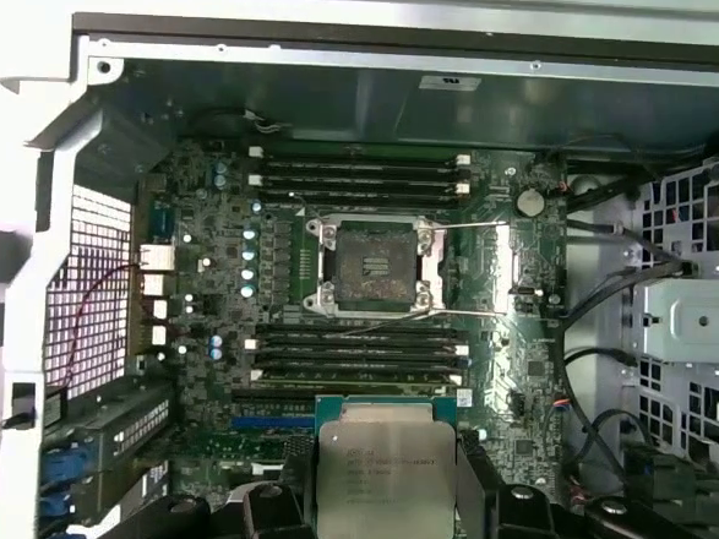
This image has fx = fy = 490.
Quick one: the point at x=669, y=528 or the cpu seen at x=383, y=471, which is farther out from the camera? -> cpu seen at x=383, y=471
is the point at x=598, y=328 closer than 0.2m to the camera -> No
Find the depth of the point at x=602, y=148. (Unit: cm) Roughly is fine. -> 36
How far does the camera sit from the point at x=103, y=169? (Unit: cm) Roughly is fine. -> 26
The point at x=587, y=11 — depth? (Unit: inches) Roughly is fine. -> 15
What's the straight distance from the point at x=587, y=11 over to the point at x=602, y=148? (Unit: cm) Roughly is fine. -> 13
